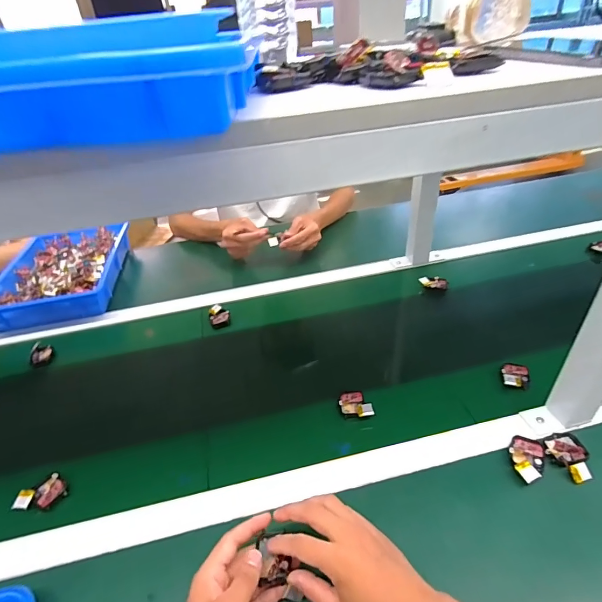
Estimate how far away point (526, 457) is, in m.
0.47
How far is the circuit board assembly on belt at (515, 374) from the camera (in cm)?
58.7
